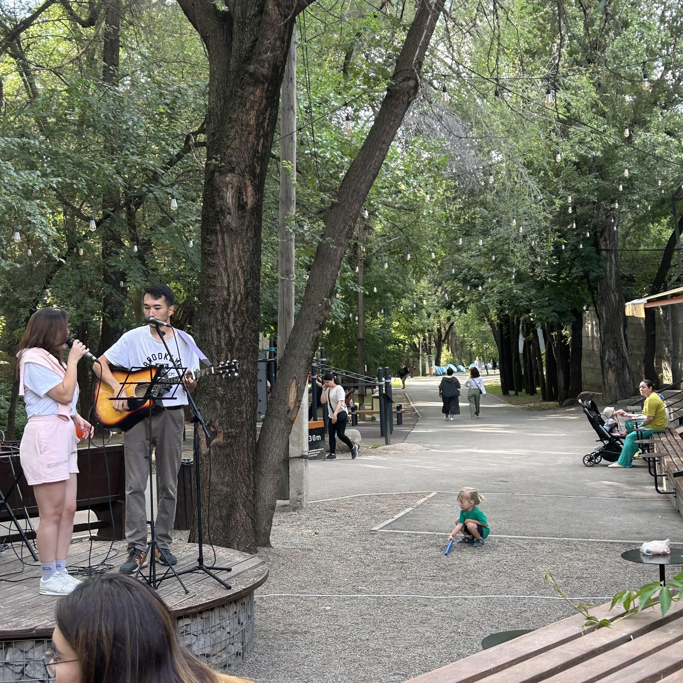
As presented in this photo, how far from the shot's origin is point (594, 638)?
391 centimetres

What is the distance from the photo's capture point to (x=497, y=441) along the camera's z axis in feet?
64.7

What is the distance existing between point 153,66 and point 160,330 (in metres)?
11.4

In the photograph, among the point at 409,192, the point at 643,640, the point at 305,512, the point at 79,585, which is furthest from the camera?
the point at 409,192

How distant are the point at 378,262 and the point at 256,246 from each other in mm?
22313

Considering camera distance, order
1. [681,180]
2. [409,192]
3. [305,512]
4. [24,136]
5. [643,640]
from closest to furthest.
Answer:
[643,640], [305,512], [24,136], [409,192], [681,180]

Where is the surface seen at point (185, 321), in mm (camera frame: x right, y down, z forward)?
(-4775, -606, 26172)

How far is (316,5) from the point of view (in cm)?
1212

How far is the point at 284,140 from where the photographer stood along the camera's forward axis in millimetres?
9828

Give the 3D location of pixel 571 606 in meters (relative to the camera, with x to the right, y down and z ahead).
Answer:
(1.62, 1.86, 6.00)

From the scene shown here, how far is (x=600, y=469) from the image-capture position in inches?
570

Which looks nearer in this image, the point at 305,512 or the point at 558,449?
the point at 305,512

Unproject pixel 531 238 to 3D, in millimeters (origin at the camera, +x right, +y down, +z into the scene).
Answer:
(5309, -2890, 23875)

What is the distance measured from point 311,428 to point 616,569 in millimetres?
9293

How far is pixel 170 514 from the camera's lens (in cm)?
555

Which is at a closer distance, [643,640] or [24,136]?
[643,640]

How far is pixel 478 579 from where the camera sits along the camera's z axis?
7.25 metres

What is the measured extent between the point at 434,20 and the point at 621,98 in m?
17.0

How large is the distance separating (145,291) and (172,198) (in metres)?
8.87

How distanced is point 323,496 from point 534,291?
58.6 feet

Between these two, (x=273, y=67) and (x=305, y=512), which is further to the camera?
(x=305, y=512)

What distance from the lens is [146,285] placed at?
1609 cm

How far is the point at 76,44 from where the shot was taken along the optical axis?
16.9m
